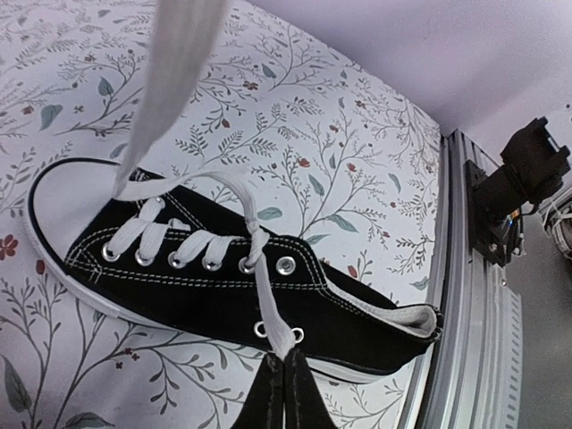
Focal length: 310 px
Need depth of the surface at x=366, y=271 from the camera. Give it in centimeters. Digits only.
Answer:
23.3
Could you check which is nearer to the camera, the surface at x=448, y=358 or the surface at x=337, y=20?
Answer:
surface at x=448, y=358
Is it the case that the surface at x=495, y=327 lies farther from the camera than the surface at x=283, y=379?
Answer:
yes
